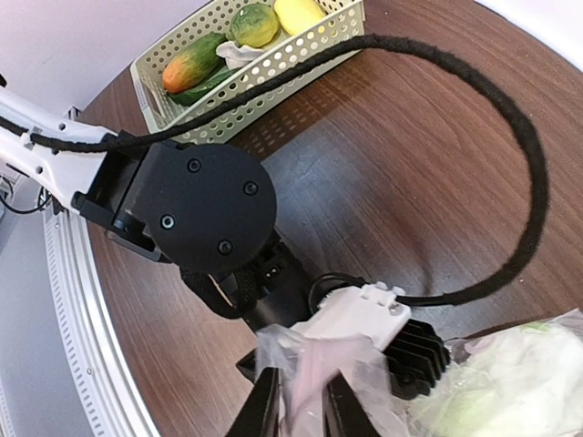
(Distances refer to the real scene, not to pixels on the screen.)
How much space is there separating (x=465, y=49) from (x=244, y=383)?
46.7 centimetres

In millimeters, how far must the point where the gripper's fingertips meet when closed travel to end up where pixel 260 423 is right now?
33

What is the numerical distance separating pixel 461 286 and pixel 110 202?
28.5 cm

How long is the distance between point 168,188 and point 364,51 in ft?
1.134

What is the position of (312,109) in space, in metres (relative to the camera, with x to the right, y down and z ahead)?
(0.020, -0.127, 0.352)

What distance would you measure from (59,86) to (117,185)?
0.638 meters

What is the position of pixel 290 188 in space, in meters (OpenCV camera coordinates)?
(-0.006, -0.029, 0.325)

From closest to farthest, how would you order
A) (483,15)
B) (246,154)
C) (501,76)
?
(246,154)
(501,76)
(483,15)

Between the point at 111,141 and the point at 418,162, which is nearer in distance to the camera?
the point at 111,141

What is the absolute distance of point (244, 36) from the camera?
388 millimetres

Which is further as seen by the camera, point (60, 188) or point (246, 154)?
point (60, 188)

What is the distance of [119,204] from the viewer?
18.2 centimetres

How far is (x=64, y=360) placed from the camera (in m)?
0.346

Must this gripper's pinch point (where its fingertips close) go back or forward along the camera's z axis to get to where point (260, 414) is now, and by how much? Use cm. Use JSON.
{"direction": "back", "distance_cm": 2.7}

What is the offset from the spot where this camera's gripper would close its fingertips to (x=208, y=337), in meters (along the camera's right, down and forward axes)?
(-0.093, 0.071, 0.205)

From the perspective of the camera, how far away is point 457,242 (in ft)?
0.835

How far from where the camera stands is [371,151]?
1.020 ft

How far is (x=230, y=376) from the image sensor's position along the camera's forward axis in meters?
0.276

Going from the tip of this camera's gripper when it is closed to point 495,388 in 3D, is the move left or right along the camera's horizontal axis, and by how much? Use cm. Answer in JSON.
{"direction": "right", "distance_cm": 12.7}

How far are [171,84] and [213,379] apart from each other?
386mm

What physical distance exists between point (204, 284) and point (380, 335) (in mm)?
100

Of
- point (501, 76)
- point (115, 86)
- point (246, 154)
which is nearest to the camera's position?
point (246, 154)

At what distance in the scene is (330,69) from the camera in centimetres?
36.7

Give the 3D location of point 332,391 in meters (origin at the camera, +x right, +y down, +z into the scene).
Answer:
(0.010, 0.048, 0.076)

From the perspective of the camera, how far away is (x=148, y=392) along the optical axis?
0.964 ft

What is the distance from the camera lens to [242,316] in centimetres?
19.4

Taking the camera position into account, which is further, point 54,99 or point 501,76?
point 54,99
